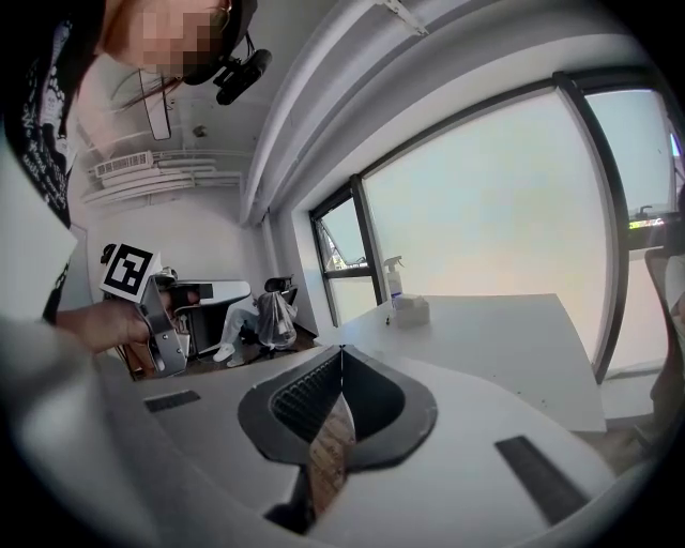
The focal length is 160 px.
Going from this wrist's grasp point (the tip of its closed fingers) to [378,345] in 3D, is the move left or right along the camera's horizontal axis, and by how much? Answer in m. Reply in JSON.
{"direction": "right", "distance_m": 0.115}

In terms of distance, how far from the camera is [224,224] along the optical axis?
226.7 cm

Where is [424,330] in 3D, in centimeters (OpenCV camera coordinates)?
(26.8, 19.8, 49.0)

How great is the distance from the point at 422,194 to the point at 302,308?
2086 mm

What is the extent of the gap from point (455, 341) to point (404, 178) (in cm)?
113.8

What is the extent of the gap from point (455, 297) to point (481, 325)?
315mm

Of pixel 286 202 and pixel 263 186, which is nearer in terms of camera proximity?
pixel 263 186

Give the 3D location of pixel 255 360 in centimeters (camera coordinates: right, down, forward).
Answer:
(-113.9, 114.8, 177.0)

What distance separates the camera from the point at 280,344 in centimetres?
158.6

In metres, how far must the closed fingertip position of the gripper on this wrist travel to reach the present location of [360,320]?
0.634

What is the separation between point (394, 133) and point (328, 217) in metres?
1.306

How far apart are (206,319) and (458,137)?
1363 millimetres

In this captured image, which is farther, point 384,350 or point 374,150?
point 374,150

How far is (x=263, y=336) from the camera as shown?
58.46 inches

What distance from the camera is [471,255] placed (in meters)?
0.851

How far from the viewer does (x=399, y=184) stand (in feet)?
3.659

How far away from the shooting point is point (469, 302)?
58.3cm

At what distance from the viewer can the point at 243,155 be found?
2108 millimetres

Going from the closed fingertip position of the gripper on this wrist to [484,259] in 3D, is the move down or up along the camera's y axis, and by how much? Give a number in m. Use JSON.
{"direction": "up", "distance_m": 0.121}

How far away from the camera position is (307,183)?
1477 mm

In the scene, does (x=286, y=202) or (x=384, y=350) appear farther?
(x=286, y=202)

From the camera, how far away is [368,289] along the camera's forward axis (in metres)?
1.656

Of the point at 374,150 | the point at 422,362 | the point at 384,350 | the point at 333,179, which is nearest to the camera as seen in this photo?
the point at 422,362

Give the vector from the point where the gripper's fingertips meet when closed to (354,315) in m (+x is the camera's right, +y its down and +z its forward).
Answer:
(0.139, 0.492, 1.834)

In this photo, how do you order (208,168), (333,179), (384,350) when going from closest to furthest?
(384,350) < (333,179) < (208,168)

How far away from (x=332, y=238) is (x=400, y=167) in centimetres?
122.8

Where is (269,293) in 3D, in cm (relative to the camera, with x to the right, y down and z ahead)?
(-71.0, 21.8, 144.5)
